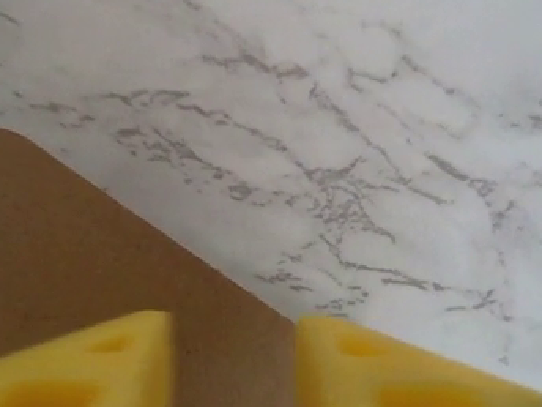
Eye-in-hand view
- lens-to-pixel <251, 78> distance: 12.8 cm.
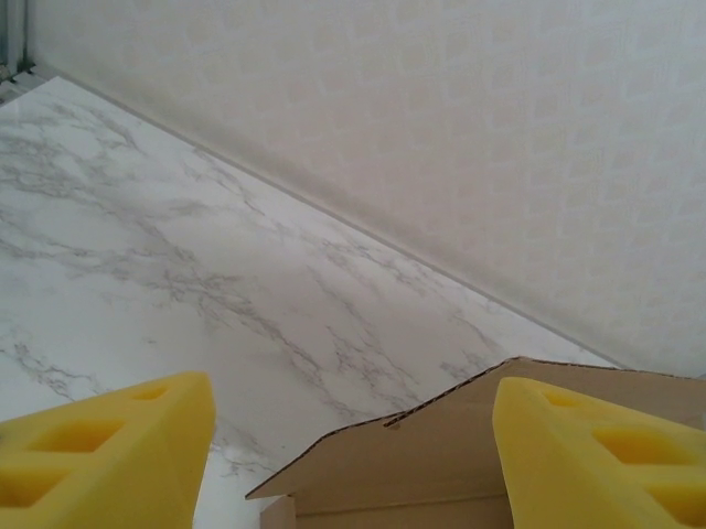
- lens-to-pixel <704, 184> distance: 53.8 cm.
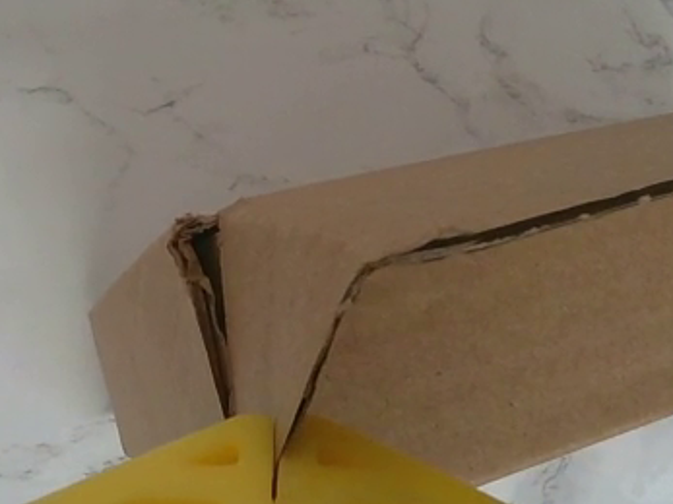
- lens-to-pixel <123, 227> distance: 27.2 cm.
